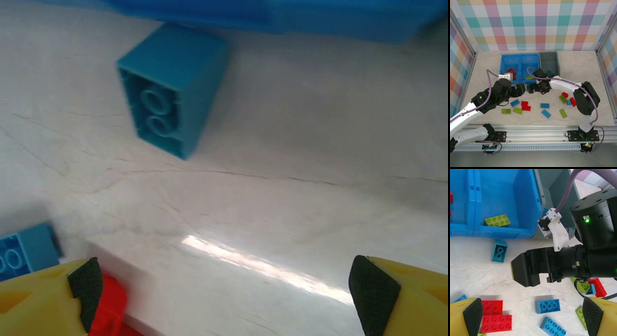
### Gripper needs to go left or right to reach the teal lego brick at (172,98)?
left

### Gripper needs to go left or right to reach the blue bin at (280,18)?
right

### Measure how far the teal lego brick at (172,98) sits above or below the gripper's centerline in the wrist view. In inches, please. Digits only. Count down as positive.
-1.9

### Am I supposed to move up or down in my camera frame to point at the blue bin at (280,18)?
up

### fingertips to the teal lego brick at (172,98), forward component along the gripper's pointing direction only? In inches, please. Digits only.
2.0

